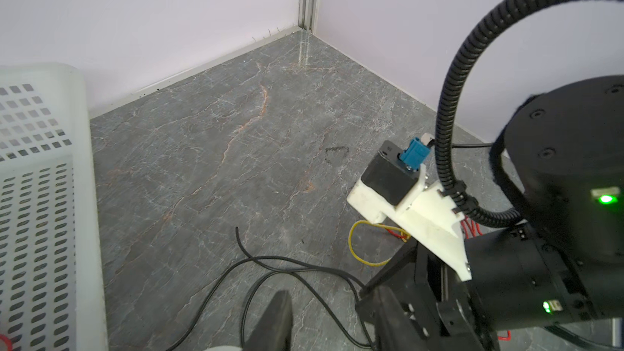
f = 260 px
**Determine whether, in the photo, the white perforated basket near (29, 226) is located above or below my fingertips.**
above

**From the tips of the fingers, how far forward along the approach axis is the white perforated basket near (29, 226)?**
6.2 in

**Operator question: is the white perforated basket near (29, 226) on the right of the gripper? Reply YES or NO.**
NO

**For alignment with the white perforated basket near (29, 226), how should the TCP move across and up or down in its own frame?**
12.6 in to the left / 3.8 in down

